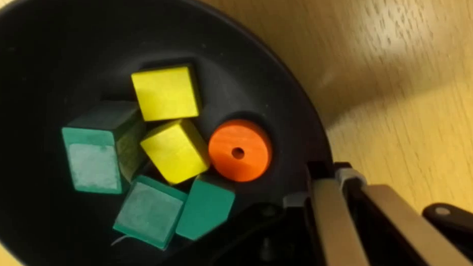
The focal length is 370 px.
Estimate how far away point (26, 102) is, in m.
0.187
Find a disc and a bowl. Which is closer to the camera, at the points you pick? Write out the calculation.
Disc: at (240, 167), depth ≈ 21.3 cm
Bowl: at (53, 47), depth ≈ 17.4 cm
Comparison: 17.4 < 21.3
Closer to the camera: bowl
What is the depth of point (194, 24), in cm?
17.3
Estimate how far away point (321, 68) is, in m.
0.201
